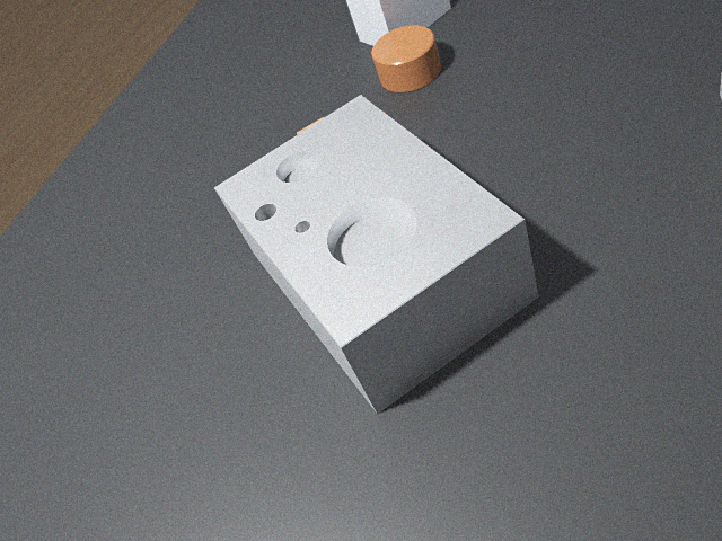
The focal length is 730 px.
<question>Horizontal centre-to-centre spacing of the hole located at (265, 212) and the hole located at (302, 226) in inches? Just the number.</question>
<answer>1.1</answer>
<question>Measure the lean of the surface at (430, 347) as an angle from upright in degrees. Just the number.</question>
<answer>0</answer>
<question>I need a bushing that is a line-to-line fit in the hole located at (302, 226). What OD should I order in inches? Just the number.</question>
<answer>0.3</answer>
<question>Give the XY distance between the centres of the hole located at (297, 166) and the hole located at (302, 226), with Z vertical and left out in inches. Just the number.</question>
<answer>1.9</answer>
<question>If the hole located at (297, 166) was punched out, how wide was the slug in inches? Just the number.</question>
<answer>1.0</answer>
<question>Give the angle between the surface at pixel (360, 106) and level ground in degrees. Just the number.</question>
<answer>0</answer>
